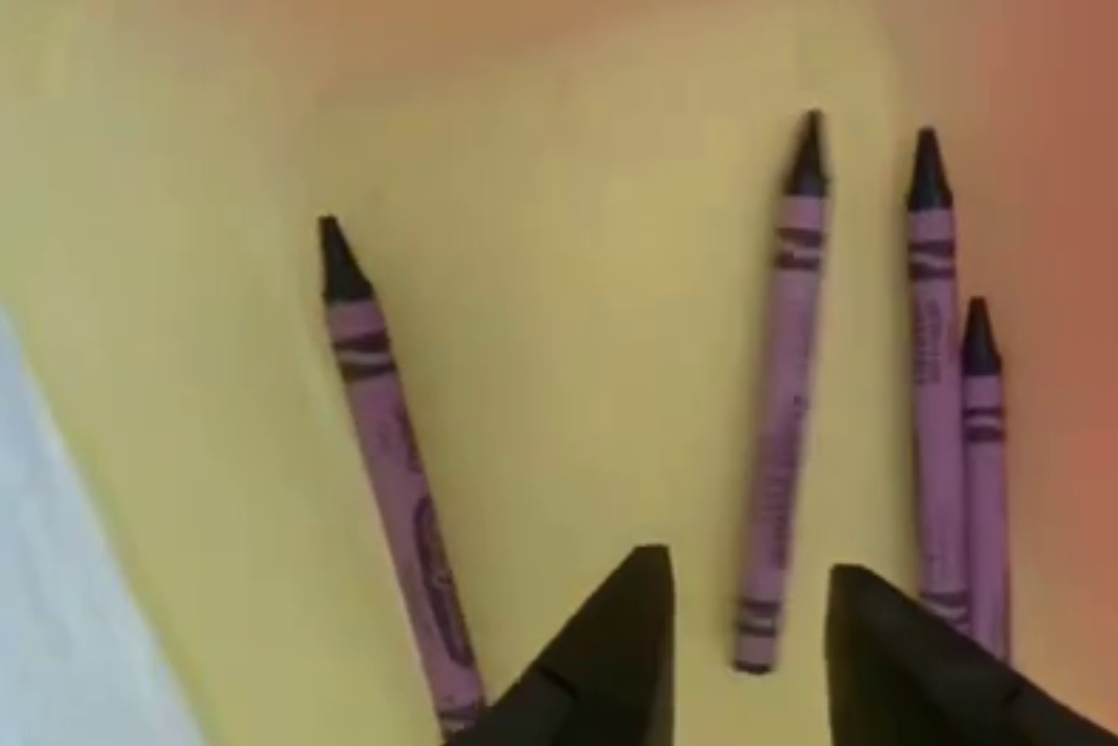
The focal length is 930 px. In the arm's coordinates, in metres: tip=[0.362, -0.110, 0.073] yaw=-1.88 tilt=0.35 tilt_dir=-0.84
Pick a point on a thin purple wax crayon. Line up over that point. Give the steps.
Thin purple wax crayon: pixel (982, 368)
Spot straight below the gripper: (663, 534)
Offset right in the picture ≈ 0.054 m
Offset up in the picture ≈ 0.030 m
Picture right, in the arm's axes = (cos(yaw), sin(yaw)) = (cos(-1.88), sin(-1.88)) = (-0.304, -0.953)
Picture up, in the arm's axes = (-sin(yaw), cos(yaw)) = (0.953, -0.304)
Move = offset right × picture right + offset up × picture up = 0.054 × (-0.304, -0.953) + 0.030 × (0.953, -0.304) = (0.012, -0.061) m
Target = tip + move = (0.362, -0.110) + (0.012, -0.061) = (0.374, -0.171) m
Distance to move = √(0.012² + (-0.061)²) = 0.062 m
Lined up to begin with (within 0.02 m)? 0.062 ≥ 0.02, so no
